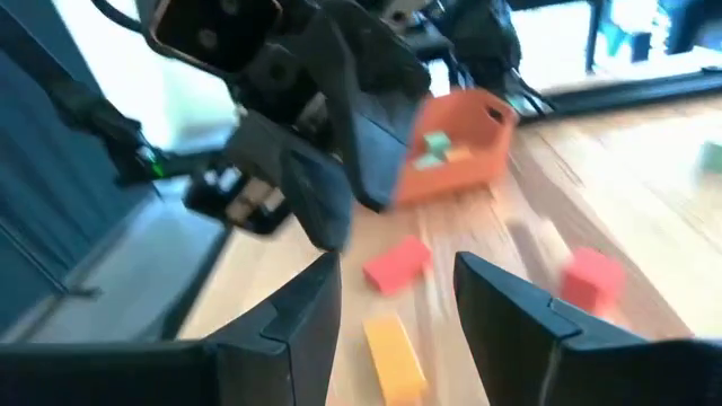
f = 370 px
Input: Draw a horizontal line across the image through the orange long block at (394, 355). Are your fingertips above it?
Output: Yes.
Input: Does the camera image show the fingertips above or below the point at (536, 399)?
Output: Above.
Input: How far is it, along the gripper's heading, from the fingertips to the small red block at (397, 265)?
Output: 7.8 in.
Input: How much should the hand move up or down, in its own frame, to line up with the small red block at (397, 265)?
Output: Down 4.5 in.
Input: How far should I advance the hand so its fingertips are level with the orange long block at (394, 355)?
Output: 4.3 in.
